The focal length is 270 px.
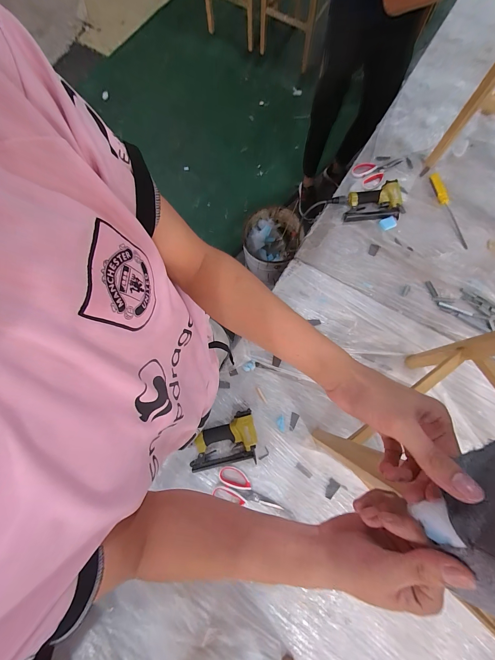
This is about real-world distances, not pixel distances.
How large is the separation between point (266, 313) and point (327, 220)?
768mm

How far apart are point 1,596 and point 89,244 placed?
0.211 metres

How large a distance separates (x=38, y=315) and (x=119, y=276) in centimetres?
5.9

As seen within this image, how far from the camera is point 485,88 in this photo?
726 millimetres

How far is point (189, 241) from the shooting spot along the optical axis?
0.317 m

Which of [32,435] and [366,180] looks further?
[366,180]

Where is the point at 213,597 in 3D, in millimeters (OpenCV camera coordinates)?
(-87, 677, 693)

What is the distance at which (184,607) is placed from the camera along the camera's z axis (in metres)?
0.684

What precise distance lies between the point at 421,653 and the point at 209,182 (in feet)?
7.115

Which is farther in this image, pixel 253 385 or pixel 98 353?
pixel 253 385

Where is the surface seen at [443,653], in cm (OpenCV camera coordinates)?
(46.3, 76.5, 64.6)

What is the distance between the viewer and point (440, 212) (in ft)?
3.116

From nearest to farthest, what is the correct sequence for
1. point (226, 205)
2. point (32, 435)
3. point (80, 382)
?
point (32, 435) → point (80, 382) → point (226, 205)

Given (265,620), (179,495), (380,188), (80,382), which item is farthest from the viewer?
(380,188)

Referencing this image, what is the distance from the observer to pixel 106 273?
7.59 inches

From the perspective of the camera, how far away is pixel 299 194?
1.645m

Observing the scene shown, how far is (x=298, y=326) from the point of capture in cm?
29.8

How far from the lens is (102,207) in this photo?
193 millimetres

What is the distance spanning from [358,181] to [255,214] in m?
0.465

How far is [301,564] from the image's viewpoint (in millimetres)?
259

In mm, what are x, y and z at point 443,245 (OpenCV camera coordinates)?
(646, -277, 900)

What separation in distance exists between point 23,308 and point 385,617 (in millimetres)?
1004

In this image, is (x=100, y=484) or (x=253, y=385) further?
(x=253, y=385)
